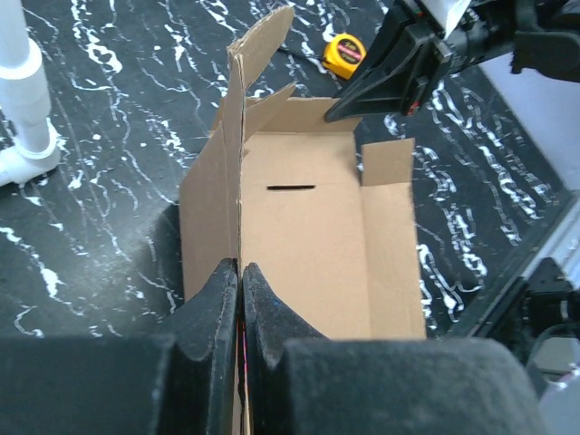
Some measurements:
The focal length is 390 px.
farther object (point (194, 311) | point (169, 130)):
point (169, 130)
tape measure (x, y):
(344, 54)
